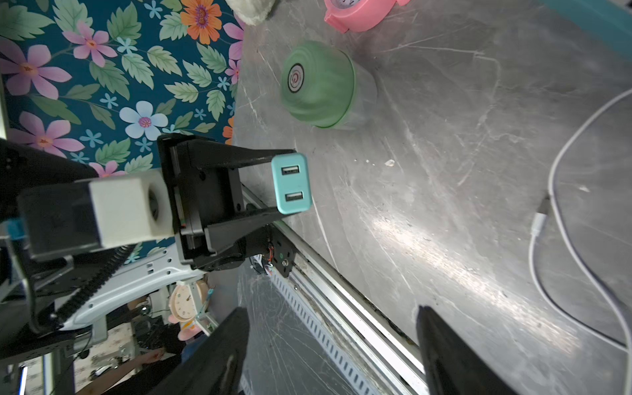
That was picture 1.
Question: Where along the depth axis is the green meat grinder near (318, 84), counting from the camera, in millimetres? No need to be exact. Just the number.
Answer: 236

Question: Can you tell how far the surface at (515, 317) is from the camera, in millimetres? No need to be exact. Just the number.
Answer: 212

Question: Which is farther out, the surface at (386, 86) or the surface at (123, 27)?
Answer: surface at (123, 27)

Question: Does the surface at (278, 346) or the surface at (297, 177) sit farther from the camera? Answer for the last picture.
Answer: surface at (278, 346)

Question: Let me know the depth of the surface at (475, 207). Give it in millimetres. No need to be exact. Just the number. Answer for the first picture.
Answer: 228

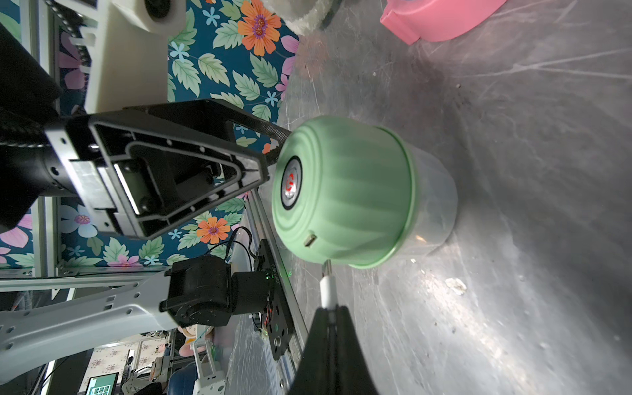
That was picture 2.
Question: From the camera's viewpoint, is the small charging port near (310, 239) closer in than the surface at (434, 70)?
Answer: yep

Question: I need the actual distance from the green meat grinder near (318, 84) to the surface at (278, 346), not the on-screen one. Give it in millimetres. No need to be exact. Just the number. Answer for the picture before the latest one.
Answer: 516

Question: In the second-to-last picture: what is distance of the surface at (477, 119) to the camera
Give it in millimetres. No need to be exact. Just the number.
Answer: 220

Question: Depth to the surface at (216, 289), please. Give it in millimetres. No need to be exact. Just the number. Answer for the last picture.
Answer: 334

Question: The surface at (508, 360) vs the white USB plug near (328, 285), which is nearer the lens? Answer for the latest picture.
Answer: white USB plug near (328, 285)

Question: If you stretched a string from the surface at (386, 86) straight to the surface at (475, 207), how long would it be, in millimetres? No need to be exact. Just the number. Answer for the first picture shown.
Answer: 176

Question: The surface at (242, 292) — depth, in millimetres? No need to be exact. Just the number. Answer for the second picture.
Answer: 370

